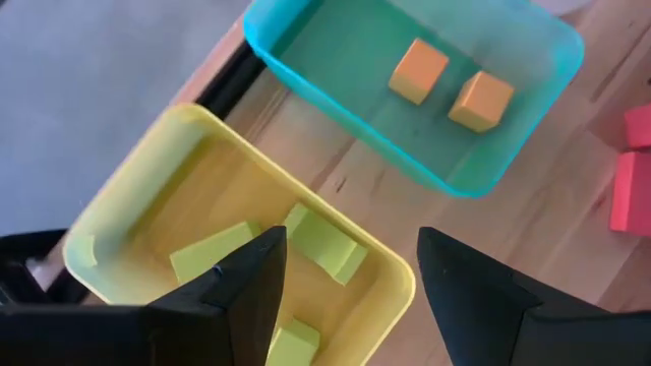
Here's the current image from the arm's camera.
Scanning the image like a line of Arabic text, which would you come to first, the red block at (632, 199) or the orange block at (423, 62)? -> the red block
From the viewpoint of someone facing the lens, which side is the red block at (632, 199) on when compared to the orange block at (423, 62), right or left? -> left
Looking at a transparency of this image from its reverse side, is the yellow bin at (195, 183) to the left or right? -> right
